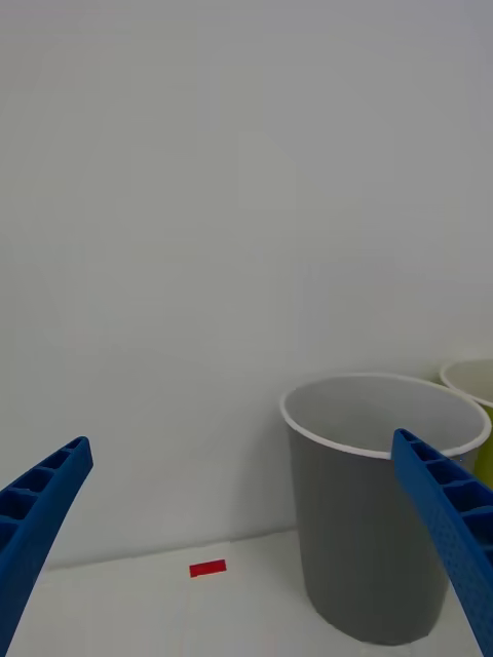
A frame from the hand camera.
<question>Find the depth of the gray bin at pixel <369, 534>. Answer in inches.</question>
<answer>14.4 in.</answer>
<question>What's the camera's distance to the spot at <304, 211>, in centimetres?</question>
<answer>47.4 cm.</answer>
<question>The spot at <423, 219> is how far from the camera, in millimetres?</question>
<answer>508 mm.</answer>
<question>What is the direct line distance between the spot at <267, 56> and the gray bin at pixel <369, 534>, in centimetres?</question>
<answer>49.2 cm.</answer>
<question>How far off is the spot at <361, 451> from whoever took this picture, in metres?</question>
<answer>0.340 m.</answer>
